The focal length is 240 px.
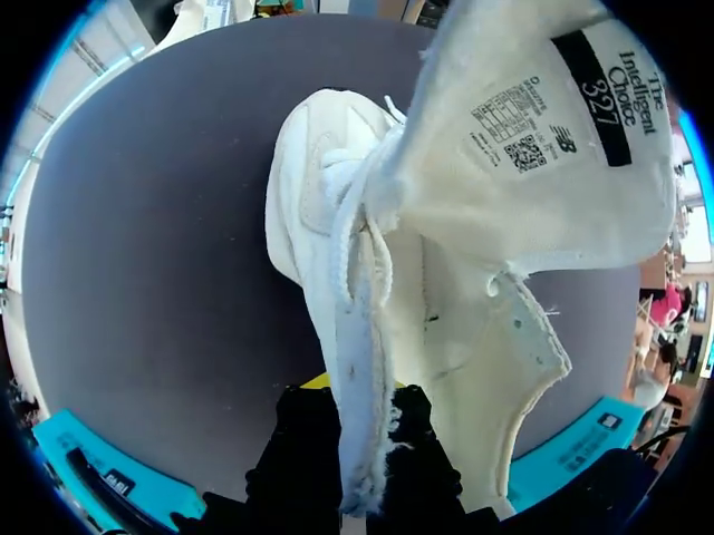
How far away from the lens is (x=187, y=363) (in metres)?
0.156

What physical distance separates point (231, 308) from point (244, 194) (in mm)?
90

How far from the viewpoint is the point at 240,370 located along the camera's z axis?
6.38 inches

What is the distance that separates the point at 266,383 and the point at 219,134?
222 millimetres

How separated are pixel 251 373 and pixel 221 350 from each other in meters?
0.031

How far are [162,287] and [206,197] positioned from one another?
87 millimetres

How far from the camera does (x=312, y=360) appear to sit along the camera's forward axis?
16.9cm

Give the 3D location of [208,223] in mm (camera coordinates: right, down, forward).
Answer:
(-118, -40, 161)

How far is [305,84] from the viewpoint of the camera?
172 millimetres

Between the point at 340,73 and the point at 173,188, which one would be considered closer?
the point at 173,188

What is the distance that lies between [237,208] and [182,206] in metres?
0.057

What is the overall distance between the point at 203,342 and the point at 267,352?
5.7 centimetres

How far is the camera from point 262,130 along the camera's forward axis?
167 millimetres

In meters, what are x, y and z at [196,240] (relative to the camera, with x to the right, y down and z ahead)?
(-0.128, -0.027, 0.160)

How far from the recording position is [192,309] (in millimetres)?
158

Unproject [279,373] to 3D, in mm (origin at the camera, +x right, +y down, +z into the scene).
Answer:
(-58, 79, 166)

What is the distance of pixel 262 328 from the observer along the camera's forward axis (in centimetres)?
16.5

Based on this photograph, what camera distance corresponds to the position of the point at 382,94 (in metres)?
0.181

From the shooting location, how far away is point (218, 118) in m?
0.162

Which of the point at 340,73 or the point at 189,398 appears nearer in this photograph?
the point at 189,398
